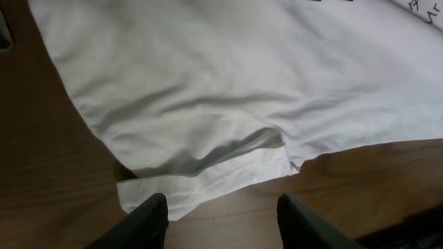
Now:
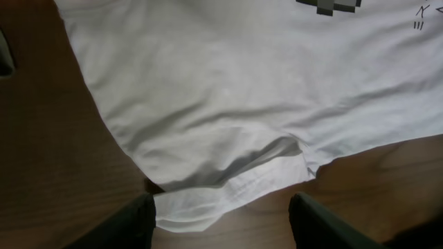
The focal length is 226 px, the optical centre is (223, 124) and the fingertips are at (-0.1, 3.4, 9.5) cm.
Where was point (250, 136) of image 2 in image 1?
[231, 125]
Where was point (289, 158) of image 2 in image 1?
[271, 151]
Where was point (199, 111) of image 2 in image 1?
[175, 95]
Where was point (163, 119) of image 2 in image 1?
[136, 101]
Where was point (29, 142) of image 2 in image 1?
[30, 121]
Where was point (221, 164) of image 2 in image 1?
[199, 152]
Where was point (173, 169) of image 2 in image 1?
[146, 155]
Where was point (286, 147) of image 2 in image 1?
[268, 139]
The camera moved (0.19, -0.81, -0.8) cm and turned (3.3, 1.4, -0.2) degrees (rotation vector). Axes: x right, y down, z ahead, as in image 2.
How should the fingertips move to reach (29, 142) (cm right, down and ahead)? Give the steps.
Same point in image 1: (30, 121)
Lens distortion: small
Without the rotation = (30, 121) rotated by (-3.3, -1.4, 0.2) degrees = (20, 133)
Disparity in x = 20 - 29 = -9 px, too small to triangulate
Estimated depth: about 18.0 cm
Right of the camera: about -15.7 cm
Down from the camera: about 1.5 cm
Offset = (right, down, depth) - fingertips = (-15.7, 1.5, 18.0) - (-0.1, 3.4, 9.5) = (-15.6, -1.9, 8.5) cm
Between the fingers? no
